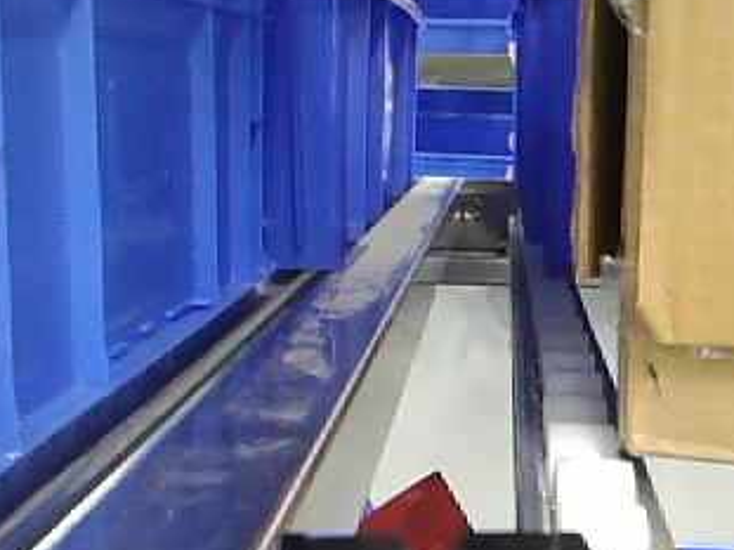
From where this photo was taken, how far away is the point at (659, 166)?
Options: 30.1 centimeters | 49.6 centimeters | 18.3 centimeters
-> 30.1 centimeters
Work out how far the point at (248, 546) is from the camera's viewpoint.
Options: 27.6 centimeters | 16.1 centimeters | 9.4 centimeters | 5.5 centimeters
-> 27.6 centimeters
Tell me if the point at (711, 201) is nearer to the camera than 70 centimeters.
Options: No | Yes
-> Yes
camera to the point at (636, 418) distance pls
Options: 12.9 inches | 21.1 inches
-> 12.9 inches
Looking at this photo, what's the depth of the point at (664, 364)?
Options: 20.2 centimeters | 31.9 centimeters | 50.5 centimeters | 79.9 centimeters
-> 31.9 centimeters
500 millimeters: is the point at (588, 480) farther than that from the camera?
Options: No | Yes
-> No
